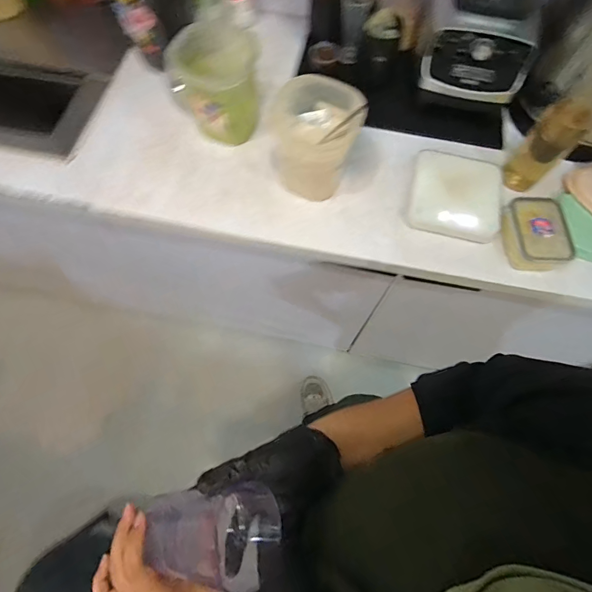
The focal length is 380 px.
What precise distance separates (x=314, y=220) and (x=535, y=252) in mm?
370

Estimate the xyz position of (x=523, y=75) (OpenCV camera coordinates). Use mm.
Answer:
(406, -392, 626)

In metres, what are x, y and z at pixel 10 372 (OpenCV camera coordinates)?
(-1.087, 0.288, 1.508)

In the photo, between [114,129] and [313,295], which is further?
[313,295]

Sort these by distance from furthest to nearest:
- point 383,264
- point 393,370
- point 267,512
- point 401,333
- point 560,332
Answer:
point 393,370
point 560,332
point 401,333
point 383,264
point 267,512

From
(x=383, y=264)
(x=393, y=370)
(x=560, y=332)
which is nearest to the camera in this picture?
(x=383, y=264)

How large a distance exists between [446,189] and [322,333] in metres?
0.876

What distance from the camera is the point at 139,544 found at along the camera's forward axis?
1.252 ft

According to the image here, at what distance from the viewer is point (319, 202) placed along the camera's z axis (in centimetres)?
65.6

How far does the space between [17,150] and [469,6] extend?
0.857 meters

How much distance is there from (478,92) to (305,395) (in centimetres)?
106.5

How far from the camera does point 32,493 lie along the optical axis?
143.3 cm

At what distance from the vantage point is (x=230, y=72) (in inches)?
24.33

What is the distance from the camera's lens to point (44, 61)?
3.011 ft

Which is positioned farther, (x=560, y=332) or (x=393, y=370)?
(x=393, y=370)

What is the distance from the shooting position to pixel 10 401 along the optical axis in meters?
1.491

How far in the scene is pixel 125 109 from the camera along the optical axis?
733mm

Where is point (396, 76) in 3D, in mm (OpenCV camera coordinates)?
(210, -456, 742)

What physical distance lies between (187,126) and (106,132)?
158 millimetres

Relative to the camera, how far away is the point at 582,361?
1.125 meters

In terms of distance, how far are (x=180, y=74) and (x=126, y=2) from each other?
6.65 inches

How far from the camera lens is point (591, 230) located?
0.654 meters

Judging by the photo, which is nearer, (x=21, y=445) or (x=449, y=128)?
(x=449, y=128)
